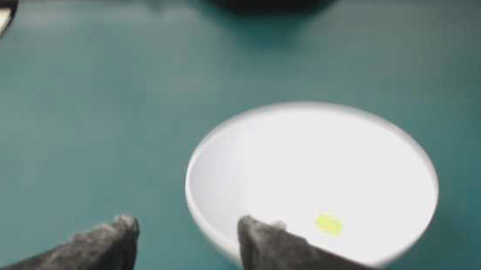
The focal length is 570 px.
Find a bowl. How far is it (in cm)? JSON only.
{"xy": [272, 168], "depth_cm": 41.7}
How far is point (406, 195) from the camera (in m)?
0.363
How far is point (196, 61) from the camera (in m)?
0.588
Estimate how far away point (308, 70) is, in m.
0.564
